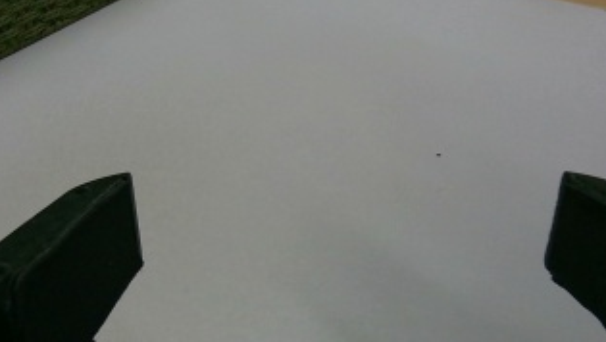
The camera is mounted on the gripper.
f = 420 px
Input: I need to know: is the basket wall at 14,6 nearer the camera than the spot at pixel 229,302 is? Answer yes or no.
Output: no
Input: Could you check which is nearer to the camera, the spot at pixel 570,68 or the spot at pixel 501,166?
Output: The spot at pixel 501,166 is closest.
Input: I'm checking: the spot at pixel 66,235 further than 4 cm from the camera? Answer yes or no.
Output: yes
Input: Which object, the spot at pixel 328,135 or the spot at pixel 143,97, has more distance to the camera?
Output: The spot at pixel 143,97, by depth.
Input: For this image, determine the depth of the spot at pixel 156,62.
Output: 34.8 cm, roughly.
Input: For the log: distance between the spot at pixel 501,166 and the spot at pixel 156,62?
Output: I get 27.5 cm.
